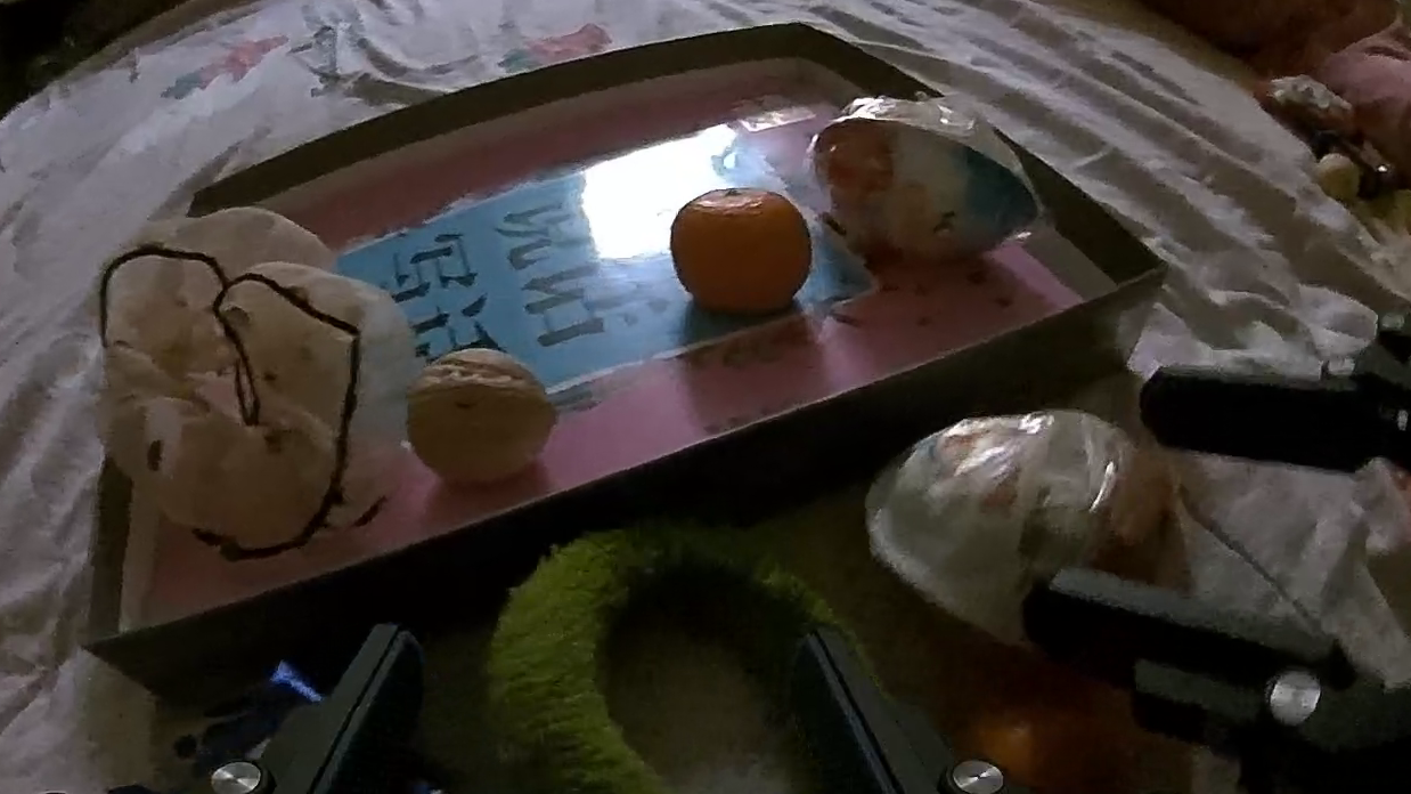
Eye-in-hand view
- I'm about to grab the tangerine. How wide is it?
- Width-wise, the tangerine comes in at 1.5 in.
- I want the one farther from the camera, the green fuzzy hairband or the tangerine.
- From the camera's viewpoint, the farther of the green fuzzy hairband and the tangerine is the tangerine.
